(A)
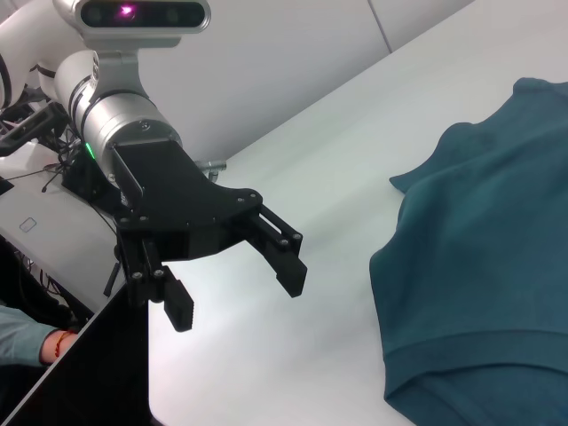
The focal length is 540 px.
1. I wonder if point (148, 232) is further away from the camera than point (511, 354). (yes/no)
no
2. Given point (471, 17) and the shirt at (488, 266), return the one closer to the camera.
the shirt at (488, 266)
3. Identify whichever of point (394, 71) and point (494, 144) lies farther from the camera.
point (394, 71)
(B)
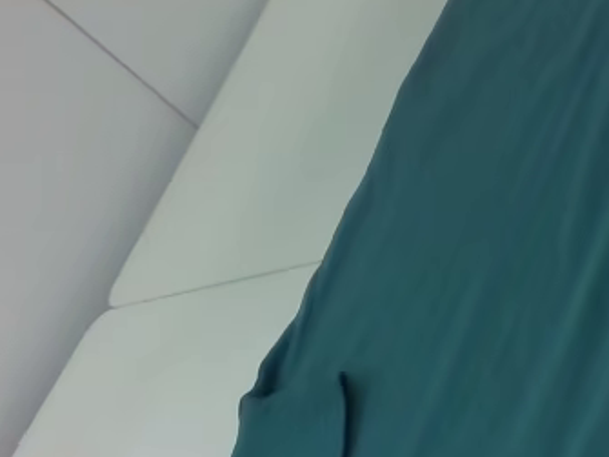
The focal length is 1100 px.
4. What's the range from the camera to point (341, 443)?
55.7 cm
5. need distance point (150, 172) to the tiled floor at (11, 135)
12.9 cm
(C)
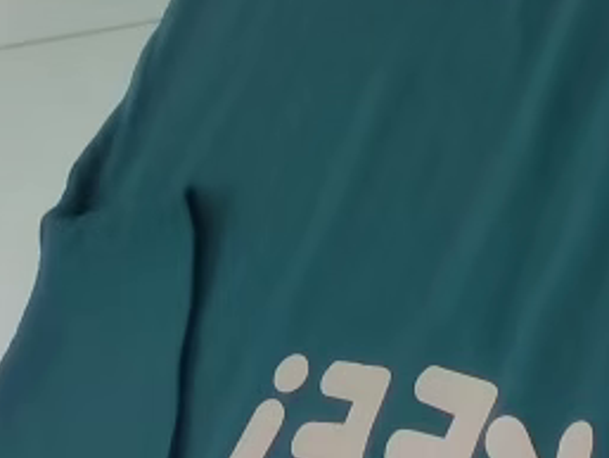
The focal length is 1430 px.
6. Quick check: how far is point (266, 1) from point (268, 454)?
21.2 cm
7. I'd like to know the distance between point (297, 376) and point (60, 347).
12.2 cm
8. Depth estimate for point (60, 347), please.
54.7 cm
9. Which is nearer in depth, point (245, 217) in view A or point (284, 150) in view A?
point (245, 217) in view A
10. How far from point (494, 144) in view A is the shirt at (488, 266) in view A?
14.2 cm
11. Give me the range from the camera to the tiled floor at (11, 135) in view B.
96.3 cm
